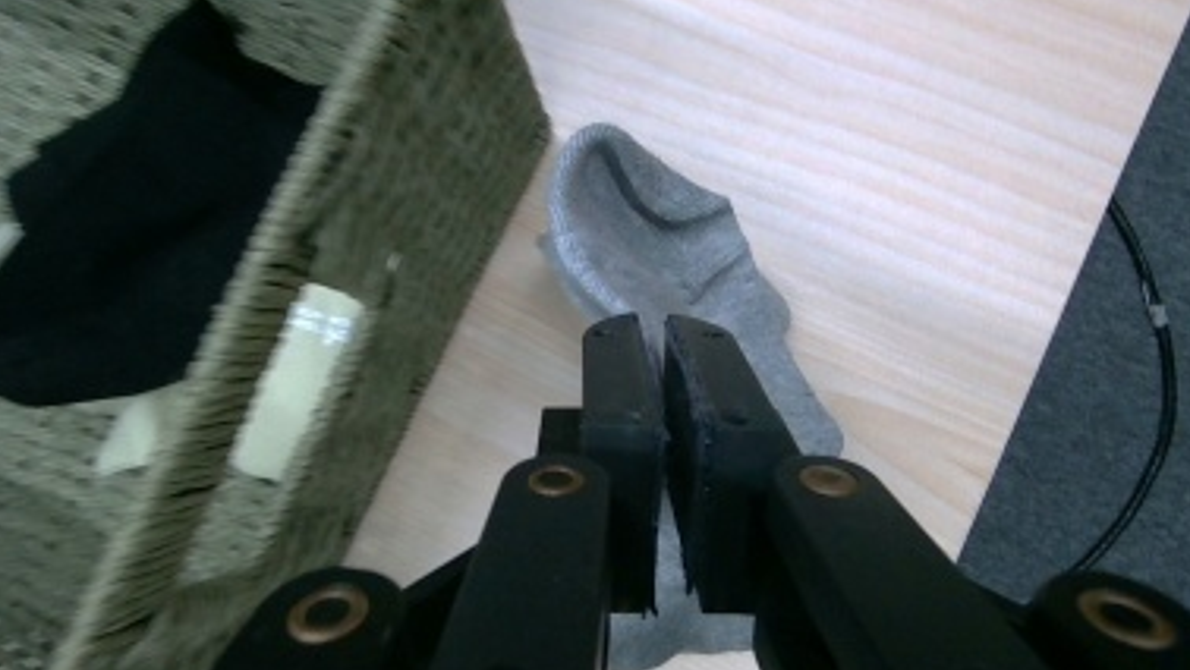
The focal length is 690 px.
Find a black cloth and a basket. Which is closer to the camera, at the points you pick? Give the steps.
Black cloth: at (140, 193), depth ≈ 22.7 cm
Basket: at (92, 596), depth ≈ 13.5 cm
Comparison: 13.5 < 22.7
Answer: basket
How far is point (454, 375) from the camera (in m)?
0.253
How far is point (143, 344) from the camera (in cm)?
23.2
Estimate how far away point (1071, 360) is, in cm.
82.9
